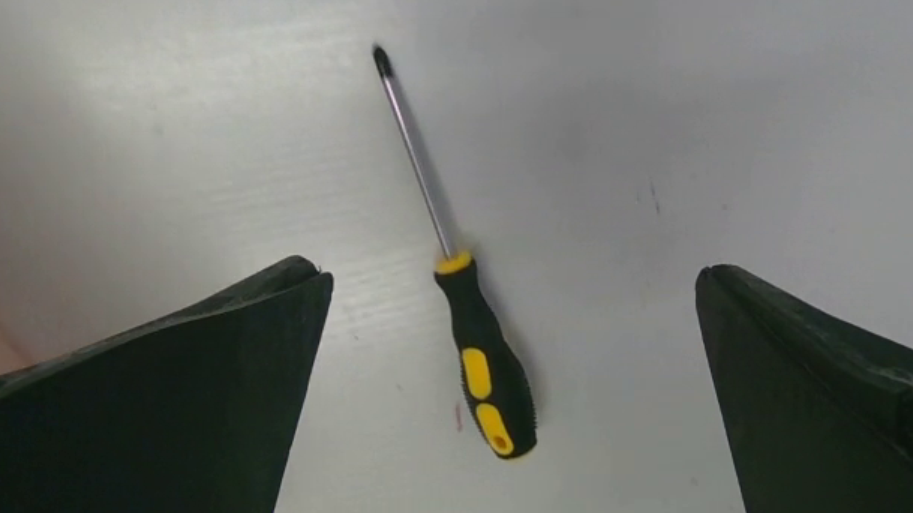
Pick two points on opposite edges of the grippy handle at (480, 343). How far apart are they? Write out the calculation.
Actual span ≈ 9.9 cm
Opposite edges: (452, 259), (518, 456)
Span in pixels = √((518 - 452)² + (456 - 259)²) = 208 px
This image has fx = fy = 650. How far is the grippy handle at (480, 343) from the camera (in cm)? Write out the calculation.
Distance from the camera = focal length × actual span / span in pixels = 650 × 9.9 / 208 = 30.9 cm
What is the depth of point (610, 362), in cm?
33.2
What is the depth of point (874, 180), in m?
0.33
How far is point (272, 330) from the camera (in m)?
0.12
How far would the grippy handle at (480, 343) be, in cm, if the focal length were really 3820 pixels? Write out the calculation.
Distance from the camera = focal length × actual span / span in pixels = 3820 × 9.9 / 208 = 181.8 cm
